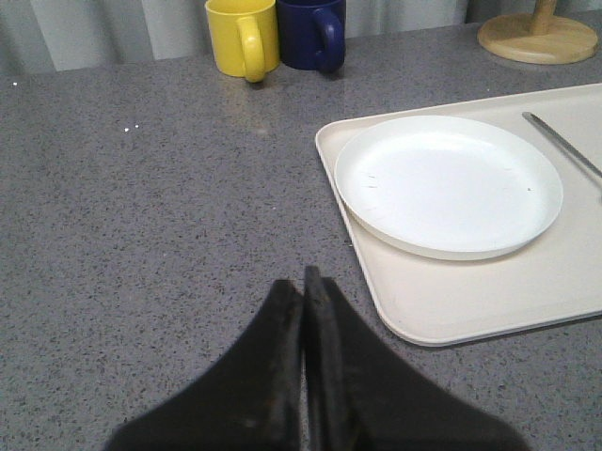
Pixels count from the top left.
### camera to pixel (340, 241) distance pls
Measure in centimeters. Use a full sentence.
Pixel (340, 241) lies at roughly 36.7 cm from the camera.

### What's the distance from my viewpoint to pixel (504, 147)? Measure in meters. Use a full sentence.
The estimated depth of pixel (504, 147) from the camera is 0.432 m.

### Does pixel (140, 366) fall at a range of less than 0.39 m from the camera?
Yes.

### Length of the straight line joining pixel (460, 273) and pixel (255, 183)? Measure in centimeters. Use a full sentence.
Measured point to point, pixel (460, 273) and pixel (255, 183) are 19.6 cm apart.

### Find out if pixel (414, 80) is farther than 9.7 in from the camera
Yes.

